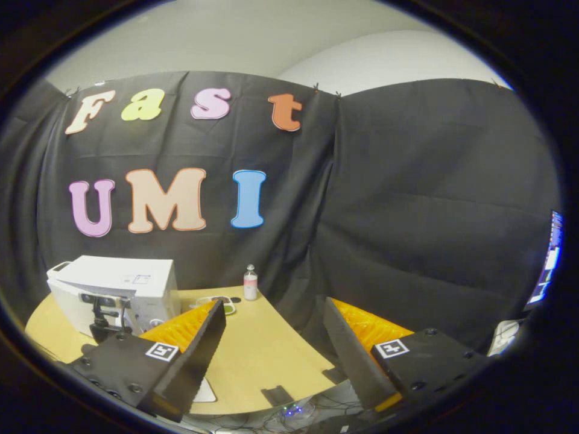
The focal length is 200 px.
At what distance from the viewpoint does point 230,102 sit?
78.0 centimetres

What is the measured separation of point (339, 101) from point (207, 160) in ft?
3.023

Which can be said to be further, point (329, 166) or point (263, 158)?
point (329, 166)

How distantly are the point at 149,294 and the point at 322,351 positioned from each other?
1016 millimetres

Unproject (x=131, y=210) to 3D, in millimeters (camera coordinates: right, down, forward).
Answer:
(-677, -36, 624)

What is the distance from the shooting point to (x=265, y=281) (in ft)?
3.225

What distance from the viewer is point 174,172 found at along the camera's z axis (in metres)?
0.710

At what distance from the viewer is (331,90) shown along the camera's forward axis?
3.583 feet

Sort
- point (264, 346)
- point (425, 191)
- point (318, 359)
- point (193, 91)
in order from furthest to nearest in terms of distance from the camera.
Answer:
point (193, 91) > point (425, 191) > point (264, 346) > point (318, 359)

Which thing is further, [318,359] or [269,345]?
[269,345]

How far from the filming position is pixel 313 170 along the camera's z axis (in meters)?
0.979

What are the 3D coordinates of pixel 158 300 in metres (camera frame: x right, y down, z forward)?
(-0.322, 0.237, 0.355)

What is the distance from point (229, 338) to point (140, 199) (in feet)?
2.369

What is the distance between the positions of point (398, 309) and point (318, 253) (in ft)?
1.817

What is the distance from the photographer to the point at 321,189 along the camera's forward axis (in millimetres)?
1011

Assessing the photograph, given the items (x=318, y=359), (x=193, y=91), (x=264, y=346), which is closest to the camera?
(x=318, y=359)

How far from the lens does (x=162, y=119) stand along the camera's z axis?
2.088 ft

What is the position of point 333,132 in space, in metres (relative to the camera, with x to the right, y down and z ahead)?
(0.265, -0.550, 1.001)

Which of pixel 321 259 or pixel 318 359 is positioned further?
pixel 321 259

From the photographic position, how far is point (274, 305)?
3.433ft

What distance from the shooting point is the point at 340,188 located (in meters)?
0.953

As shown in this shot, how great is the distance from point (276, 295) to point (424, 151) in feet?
3.652

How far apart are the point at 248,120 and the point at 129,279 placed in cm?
91.3
